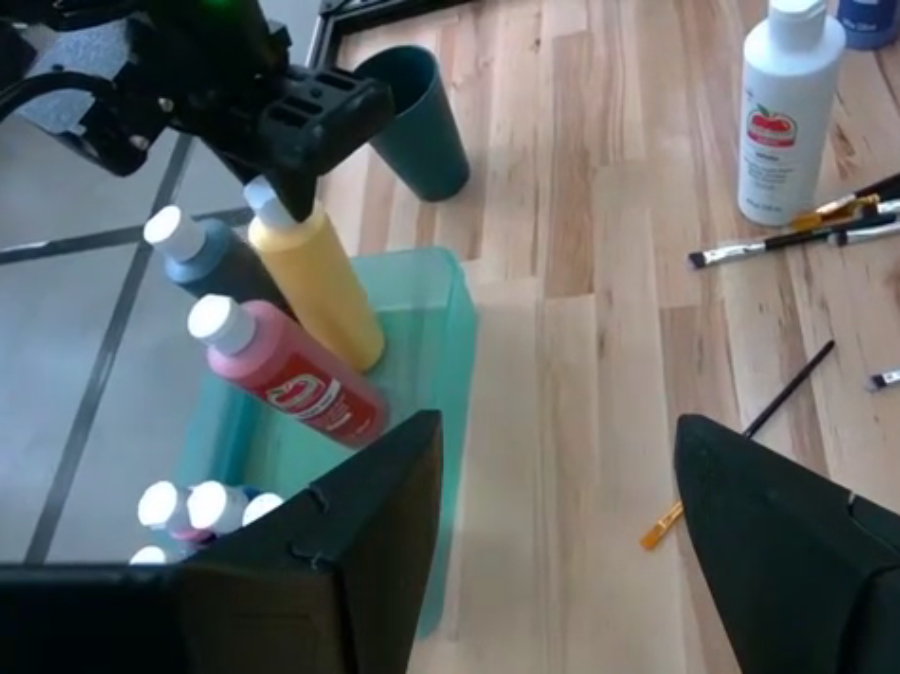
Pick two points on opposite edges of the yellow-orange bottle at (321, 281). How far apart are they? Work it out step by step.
Actual size ≈ 4.7 cm
Edges: (289, 302), (350, 263)
Size in the image = sqrt((350 - 289)^2 + (302 - 263)^2) = 72 px
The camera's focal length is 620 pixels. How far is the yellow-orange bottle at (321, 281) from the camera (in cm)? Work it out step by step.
Distance from the camera = focal length * actual size / size in the image = 620 * 4.7 / 72 = 40.5 cm
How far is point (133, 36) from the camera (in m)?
0.259
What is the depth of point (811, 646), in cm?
6.7
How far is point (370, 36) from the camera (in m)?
0.670
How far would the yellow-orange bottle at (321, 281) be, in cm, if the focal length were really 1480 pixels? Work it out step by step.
Distance from the camera = focal length * actual size / size in the image = 1480 * 4.7 / 72 = 96.6 cm
